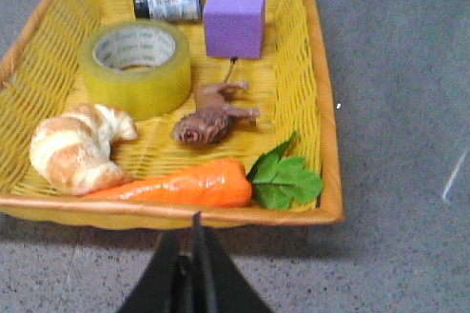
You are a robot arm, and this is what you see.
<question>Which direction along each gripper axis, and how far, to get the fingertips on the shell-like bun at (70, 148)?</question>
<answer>3.5 inches left; 2.5 inches down; 9.3 inches forward</answer>
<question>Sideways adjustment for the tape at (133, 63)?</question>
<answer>2.3 inches left</answer>
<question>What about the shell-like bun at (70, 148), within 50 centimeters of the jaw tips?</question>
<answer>Yes</answer>
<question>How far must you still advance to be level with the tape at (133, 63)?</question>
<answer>16.3 inches</answer>
